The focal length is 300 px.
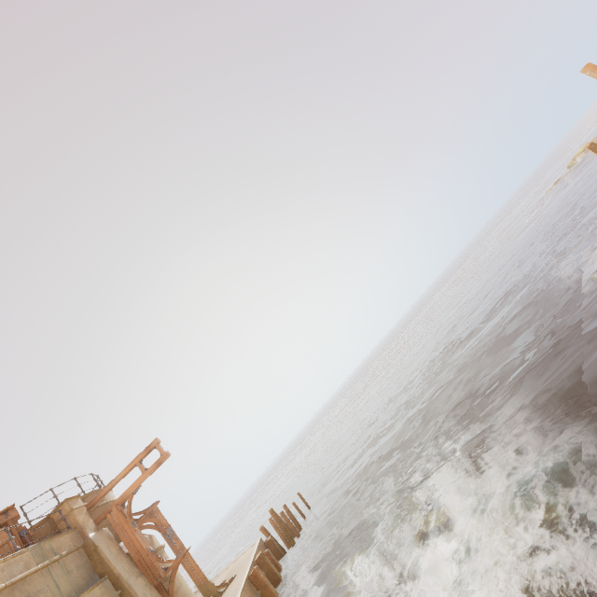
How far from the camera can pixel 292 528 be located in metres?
17.4

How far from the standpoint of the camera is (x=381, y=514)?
40.6 ft

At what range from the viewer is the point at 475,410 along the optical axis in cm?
1226

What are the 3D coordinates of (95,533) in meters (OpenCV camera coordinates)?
(-7.72, 8.92, 11.35)

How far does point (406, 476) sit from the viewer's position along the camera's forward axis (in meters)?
13.1

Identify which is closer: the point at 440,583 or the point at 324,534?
the point at 440,583

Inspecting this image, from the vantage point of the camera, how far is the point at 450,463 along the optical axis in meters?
10.8

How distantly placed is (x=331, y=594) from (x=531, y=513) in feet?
29.7

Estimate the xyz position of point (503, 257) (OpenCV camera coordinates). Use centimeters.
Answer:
(2671, -529, 3894)

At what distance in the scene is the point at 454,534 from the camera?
22.2 ft

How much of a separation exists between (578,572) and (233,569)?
17.1m

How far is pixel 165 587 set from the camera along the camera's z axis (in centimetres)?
1188

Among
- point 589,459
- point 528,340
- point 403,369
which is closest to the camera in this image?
point 589,459

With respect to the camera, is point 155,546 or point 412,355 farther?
point 412,355

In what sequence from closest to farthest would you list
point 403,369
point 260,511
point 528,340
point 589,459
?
point 589,459, point 528,340, point 403,369, point 260,511

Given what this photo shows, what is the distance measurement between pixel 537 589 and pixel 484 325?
19.5 metres

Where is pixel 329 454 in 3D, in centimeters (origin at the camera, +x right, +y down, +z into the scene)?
(386, 1932, 3691)

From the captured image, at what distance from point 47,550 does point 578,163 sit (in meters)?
58.6

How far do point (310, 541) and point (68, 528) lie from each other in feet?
41.5

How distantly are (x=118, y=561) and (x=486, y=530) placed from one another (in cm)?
1261

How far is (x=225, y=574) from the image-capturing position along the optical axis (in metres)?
16.9

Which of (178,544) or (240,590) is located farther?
(178,544)

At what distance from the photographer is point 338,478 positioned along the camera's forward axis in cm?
2352
